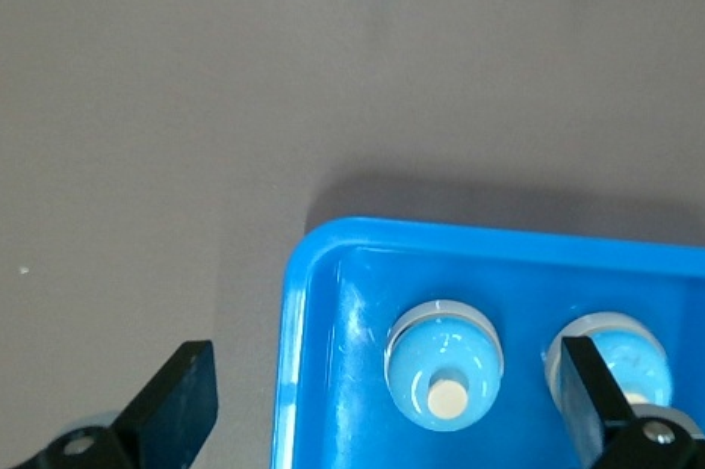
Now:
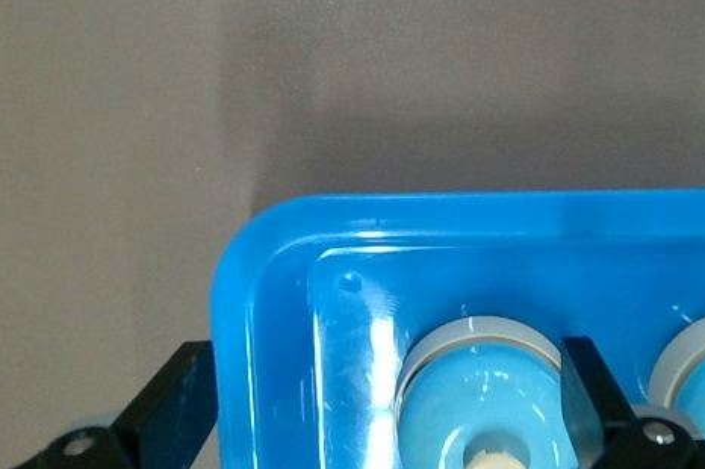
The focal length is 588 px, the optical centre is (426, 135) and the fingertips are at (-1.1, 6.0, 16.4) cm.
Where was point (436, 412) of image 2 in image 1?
[413, 356]
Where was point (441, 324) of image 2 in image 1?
[420, 302]
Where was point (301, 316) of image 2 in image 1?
[333, 290]
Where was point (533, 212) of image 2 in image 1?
[488, 241]
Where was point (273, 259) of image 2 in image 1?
[325, 253]
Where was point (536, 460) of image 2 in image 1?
[471, 389]
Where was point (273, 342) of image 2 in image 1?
[316, 307]
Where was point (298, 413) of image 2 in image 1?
[325, 353]
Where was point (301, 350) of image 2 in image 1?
[330, 312]
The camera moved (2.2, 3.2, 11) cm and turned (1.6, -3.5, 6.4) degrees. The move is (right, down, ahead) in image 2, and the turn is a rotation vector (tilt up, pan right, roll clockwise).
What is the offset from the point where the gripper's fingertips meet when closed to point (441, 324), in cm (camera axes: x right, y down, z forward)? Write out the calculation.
Same point in image 1: (420, 302)
Lens distortion: small
Corrected for the turn = (420, 302) rotated by (-1.6, 3.5, -6.4) degrees = (476, 318)
Parallax in x = 476 - 441 = 35 px
Pixels from centre = 476 - 426 = 50 px
Depth = (focal length * move right - pixels from centre * move ahead) / parallax = (588 * 2.2 - 50 * 11) / 35 = (1293.6 - 550) / 35 = 743.6 / 35 = 21.2 cm
Right of the camera = (x - centre x) * depth / focal length = (441 - 426) * 21.2 / 588 = 0.5 cm
Down from the camera = (y - centre y) * depth / focal length = (324 - 135) * 21.2 / 588 = 6.8 cm
Offset = (right, down, depth) - fingertips = (0.5, 6.8, 21.2) - (-1.1, 6.0, 16.4) = (1.6, 0.8, 4.8) cm
If I closed now, would that point be between the fingertips? no
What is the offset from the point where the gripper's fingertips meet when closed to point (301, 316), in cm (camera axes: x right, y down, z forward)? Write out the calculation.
Same point in image 1: (333, 290)
Lens distortion: small
Corrected for the turn = (333, 290) rotated by (-1.6, 3.5, -6.4) degrees = (388, 314)
Parallax in x = 388 - 301 = 87 px
Pixels from centre = 388 - 426 = -38 px
Depth = (focal length * move right - pixels from centre * move ahead) / parallax = (588 * 2.2 - (-38) * 11) / 87 = (1293.6 - (-418)) / 87 = 1711.6 / 87 = 19.7 cm
Right of the camera = (x - centre x) * depth / focal length = (301 - 426) * 19.7 / 588 = -4.2 cm
Down from the camera = (y - centre y) * depth / focal length = (316 - 135) * 19.7 / 588 = 6.1 cm
Offset = (right, down, depth) - fingertips = (-4.2, 6.1, 19.7) - (-1.1, 6.0, 16.4) = (-3.1, 0.1, 3.3) cm
If I closed now, would that point be between the fingertips? no
